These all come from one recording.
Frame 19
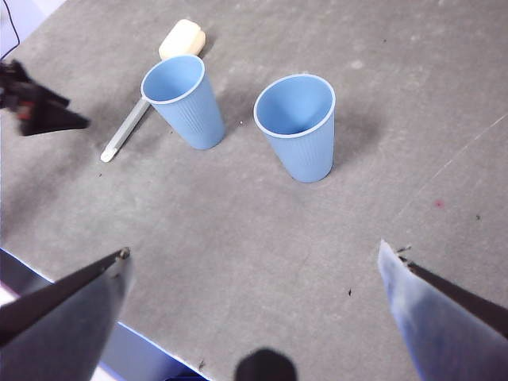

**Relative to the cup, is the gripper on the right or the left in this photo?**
Right.

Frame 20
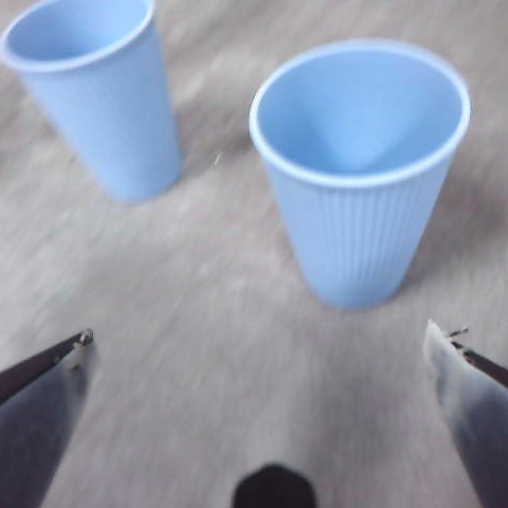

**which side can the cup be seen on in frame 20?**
Right.

